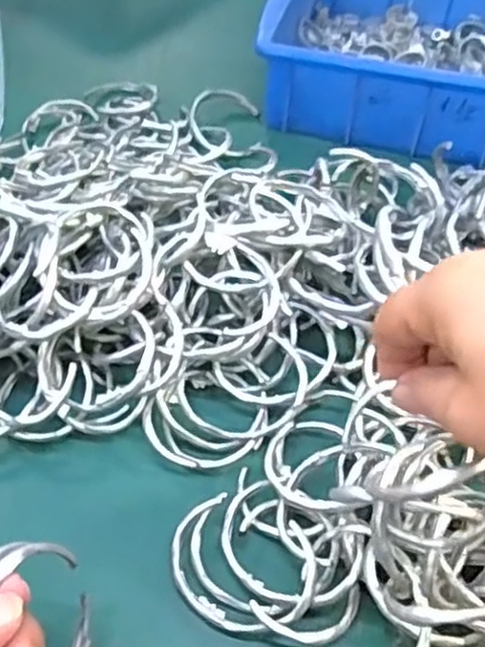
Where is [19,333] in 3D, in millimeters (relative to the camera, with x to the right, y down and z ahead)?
(-114, 5, 351)

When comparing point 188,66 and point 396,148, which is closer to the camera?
point 396,148

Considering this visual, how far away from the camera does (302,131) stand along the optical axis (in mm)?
525

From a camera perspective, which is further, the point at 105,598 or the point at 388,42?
the point at 388,42

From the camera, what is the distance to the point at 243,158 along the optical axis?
20.22 inches

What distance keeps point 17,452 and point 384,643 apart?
0.204m

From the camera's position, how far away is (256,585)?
0.326 m

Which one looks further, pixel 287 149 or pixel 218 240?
pixel 287 149

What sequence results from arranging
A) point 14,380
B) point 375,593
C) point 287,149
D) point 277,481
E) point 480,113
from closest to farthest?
1. point 375,593
2. point 277,481
3. point 14,380
4. point 480,113
5. point 287,149

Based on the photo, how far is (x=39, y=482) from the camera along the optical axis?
36.4 cm

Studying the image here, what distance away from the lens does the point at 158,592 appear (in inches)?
13.16

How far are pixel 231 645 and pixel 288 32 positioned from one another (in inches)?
16.79

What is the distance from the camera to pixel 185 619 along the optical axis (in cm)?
32.7

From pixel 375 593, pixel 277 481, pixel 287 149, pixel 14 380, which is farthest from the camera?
pixel 287 149

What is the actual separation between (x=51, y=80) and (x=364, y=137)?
0.263 meters

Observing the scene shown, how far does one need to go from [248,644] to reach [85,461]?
4.85 inches

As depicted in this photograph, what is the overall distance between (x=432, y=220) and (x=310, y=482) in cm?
15.5

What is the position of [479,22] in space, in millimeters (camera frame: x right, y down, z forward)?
(185, -237, 581)

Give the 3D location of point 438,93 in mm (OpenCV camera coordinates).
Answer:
(126, -150, 476)

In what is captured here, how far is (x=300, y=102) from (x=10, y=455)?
0.310 meters

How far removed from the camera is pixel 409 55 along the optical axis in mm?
519

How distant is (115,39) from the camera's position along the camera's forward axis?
62.1 centimetres

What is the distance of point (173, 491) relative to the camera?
363mm
